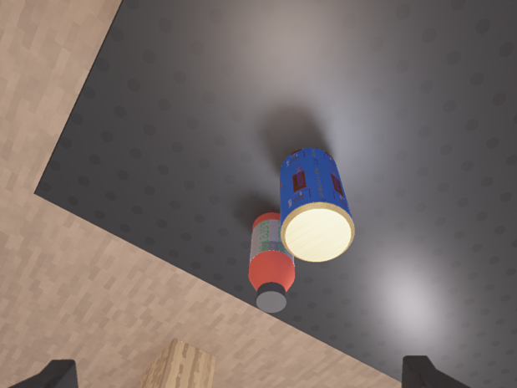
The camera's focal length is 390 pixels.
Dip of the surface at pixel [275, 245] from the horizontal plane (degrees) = 90
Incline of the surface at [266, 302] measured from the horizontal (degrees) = 0
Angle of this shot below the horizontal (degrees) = 59
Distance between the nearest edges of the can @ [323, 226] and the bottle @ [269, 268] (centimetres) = 3.3
